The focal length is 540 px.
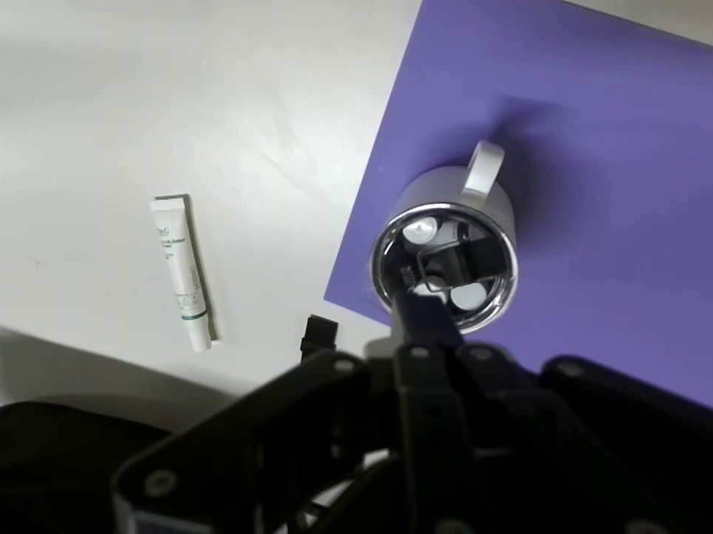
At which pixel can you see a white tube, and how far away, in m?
(183, 264), 0.468 m

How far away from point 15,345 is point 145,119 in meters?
0.33

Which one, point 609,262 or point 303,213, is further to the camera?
point 303,213

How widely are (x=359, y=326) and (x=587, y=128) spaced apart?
0.23 metres

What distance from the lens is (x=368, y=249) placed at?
17.20 inches

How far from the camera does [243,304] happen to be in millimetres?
488

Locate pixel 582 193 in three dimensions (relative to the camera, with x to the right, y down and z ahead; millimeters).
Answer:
(154, -51, 384)

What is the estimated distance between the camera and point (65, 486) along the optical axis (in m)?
0.46

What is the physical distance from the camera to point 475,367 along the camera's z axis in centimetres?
12.5

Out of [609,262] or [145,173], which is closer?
[609,262]

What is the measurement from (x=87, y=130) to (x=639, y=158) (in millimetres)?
426

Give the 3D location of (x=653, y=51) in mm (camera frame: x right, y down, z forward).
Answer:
(179, -131, 343)

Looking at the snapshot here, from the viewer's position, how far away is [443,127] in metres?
0.39

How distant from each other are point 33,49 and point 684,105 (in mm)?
482

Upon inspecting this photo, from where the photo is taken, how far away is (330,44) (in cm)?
38.3

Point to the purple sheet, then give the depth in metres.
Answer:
(630, 245), 0.390 metres

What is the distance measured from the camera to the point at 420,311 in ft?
0.51

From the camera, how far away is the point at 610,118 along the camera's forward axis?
1.189 ft

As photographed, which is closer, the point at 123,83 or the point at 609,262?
the point at 609,262
